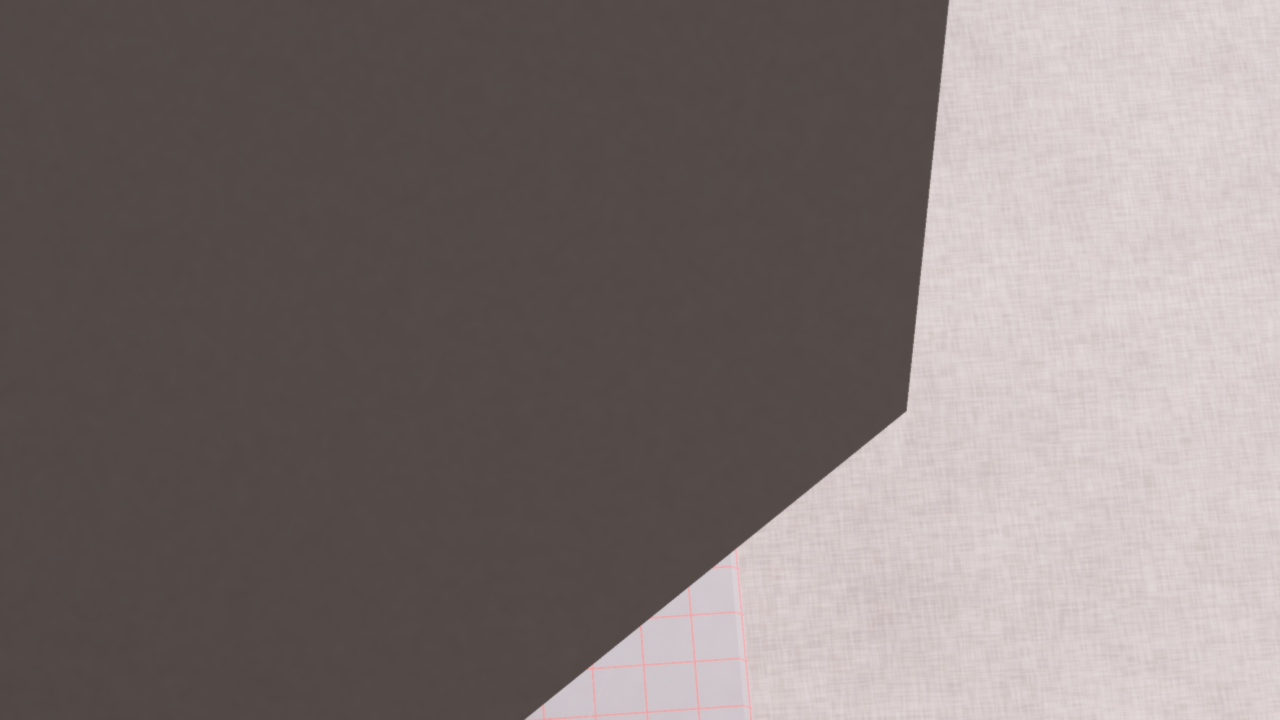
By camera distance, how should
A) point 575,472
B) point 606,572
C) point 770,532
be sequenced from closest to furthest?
1. point 575,472
2. point 606,572
3. point 770,532

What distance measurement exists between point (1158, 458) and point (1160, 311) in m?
0.083

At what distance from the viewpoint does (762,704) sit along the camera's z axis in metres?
1.514

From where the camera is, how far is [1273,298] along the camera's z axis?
1.617 metres

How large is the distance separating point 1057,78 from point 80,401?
1.305 metres

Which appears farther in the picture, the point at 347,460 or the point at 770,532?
the point at 770,532

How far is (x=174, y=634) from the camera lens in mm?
488

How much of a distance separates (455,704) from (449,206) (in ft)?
0.508

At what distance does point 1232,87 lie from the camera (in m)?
1.680

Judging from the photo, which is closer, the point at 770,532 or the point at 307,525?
the point at 307,525

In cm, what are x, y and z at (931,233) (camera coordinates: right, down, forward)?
(14.8, -6.4, 164.0)

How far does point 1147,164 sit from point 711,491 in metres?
1.091

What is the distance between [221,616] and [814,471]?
0.171 meters

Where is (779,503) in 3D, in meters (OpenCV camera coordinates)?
(0.027, 0.028, 0.632)

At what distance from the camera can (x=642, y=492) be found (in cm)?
57.9

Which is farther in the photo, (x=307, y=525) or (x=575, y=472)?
(x=575, y=472)

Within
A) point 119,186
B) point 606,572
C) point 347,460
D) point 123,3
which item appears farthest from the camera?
point 606,572

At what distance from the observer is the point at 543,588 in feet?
1.894

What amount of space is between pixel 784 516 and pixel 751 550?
0.024 m

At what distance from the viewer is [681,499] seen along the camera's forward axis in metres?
0.594

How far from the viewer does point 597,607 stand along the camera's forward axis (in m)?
0.602

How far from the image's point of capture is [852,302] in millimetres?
587

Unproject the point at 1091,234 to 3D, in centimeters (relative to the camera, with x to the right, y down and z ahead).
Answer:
(22.8, -6.3, 163.8)
